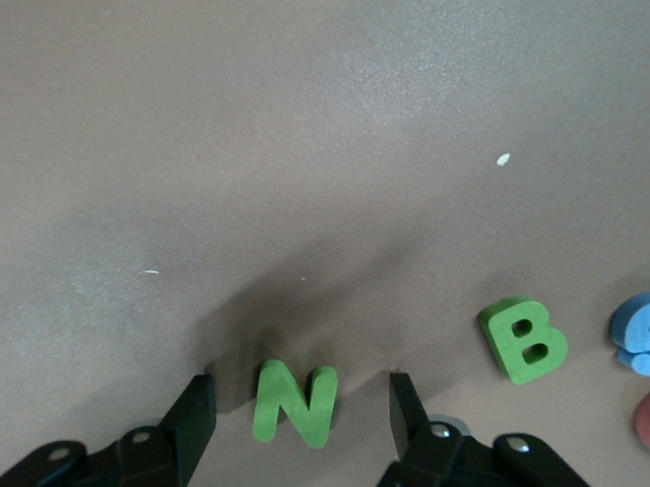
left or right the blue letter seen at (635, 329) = right
